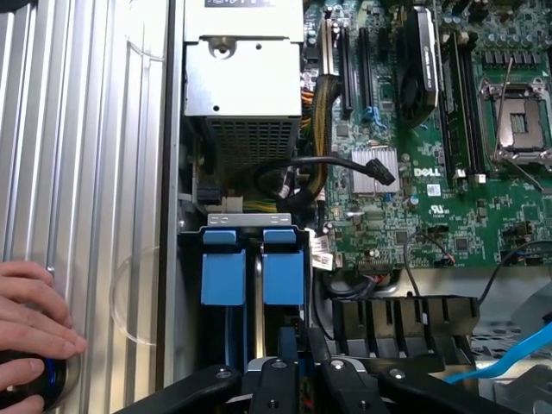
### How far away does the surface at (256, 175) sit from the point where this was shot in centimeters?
approximately 26 centimeters

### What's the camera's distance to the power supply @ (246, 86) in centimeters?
approximately 18 centimeters

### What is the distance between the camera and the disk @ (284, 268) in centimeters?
approximately 18 centimeters

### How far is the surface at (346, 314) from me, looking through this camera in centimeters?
approximately 24 centimeters

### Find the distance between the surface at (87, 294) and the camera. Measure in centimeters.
approximately 33 centimeters

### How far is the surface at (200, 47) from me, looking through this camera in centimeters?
approximately 19 centimeters

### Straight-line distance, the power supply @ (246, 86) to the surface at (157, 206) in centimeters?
approximately 20 centimeters

